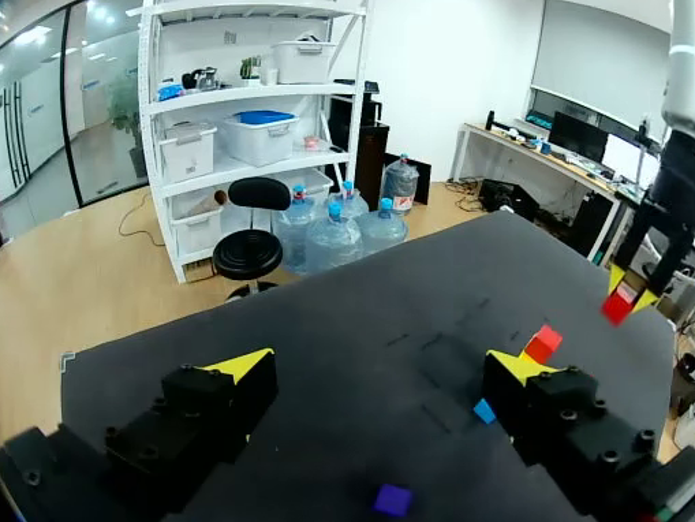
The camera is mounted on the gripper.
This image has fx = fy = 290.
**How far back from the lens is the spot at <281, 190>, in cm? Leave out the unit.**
117.9

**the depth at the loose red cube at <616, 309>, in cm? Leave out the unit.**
20.0

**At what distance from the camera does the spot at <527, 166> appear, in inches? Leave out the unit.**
95.4

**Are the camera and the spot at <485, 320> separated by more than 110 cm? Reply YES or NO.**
NO

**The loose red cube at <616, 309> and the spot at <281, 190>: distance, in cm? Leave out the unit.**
118.3

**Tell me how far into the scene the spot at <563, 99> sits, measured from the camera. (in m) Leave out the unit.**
1.970

